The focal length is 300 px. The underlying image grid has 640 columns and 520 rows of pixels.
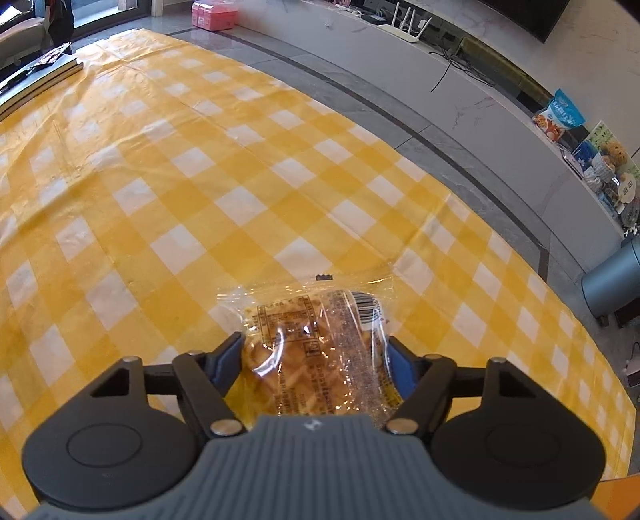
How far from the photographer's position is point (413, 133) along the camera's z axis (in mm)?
1104

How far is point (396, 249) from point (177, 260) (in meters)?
0.149

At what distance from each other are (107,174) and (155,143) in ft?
0.162

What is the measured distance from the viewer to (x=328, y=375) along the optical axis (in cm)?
11.2

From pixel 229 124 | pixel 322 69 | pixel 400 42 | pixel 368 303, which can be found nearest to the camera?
pixel 368 303

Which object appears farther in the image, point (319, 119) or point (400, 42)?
point (400, 42)

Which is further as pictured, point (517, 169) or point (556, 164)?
point (517, 169)

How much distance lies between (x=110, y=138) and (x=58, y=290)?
0.147 meters

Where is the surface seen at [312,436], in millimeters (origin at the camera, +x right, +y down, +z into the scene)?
(-1, 34, 55)

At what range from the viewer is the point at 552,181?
95.6 centimetres

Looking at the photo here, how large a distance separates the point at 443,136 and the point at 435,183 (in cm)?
112.4

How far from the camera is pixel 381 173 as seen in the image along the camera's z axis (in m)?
0.254

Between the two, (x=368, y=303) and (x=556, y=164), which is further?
(x=556, y=164)

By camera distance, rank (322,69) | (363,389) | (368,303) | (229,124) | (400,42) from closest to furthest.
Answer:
1. (363,389)
2. (368,303)
3. (229,124)
4. (400,42)
5. (322,69)

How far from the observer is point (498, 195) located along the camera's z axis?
1060mm

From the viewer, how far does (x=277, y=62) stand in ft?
3.860

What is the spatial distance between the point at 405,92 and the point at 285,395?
1425mm

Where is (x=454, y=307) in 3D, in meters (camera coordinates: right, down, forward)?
(0.101, 0.028, 0.202)

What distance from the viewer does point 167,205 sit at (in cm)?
18.3

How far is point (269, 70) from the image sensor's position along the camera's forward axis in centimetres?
111.3

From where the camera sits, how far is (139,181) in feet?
0.613

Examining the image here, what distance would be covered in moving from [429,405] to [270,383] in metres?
0.069

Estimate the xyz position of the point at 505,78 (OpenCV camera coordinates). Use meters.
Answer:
(0.902, -0.907, 0.995)
